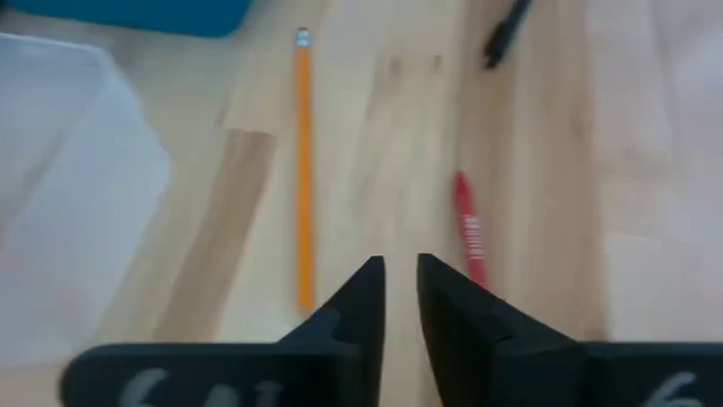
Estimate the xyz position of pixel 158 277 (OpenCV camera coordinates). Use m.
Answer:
(-0.099, 0.034, 0.175)

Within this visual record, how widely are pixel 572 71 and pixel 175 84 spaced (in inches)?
9.65

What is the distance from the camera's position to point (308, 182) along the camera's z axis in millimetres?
192

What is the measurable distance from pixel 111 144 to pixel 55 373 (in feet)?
0.39

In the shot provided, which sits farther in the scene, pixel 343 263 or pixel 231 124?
pixel 231 124

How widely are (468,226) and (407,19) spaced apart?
151 millimetres

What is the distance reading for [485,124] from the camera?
21.0 centimetres

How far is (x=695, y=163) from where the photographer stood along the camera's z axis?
0.20 meters

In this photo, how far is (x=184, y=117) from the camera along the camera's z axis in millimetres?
213

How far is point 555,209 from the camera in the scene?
18.8 cm

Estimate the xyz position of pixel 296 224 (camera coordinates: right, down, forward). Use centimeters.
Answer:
(-3.5, 0.9, 18.5)

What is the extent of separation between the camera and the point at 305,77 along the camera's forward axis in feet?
0.73

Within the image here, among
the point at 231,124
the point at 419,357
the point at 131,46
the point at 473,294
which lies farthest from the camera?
the point at 131,46

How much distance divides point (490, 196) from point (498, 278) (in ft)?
0.14

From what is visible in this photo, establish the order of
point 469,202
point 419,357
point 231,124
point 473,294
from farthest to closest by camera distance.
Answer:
point 231,124, point 469,202, point 419,357, point 473,294

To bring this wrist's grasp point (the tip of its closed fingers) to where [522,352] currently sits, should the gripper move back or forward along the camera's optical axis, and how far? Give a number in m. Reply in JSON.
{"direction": "back", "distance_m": 0.058}

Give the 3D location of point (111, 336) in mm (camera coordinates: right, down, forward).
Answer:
(-115, 58, 164)

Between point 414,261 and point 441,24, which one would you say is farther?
point 441,24

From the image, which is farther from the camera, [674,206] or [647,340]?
[674,206]

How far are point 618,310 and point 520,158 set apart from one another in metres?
0.09

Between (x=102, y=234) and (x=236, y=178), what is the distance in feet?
0.23

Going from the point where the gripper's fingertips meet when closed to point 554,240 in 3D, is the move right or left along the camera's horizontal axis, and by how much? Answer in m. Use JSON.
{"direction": "right", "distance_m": 0.084}

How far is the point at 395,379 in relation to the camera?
0.16 m

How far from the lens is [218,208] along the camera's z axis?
190mm

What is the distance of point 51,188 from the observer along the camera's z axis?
194mm

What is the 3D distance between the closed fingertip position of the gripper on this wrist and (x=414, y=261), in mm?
70

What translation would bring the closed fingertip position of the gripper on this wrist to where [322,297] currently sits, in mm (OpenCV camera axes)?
(-30, 23, 61)
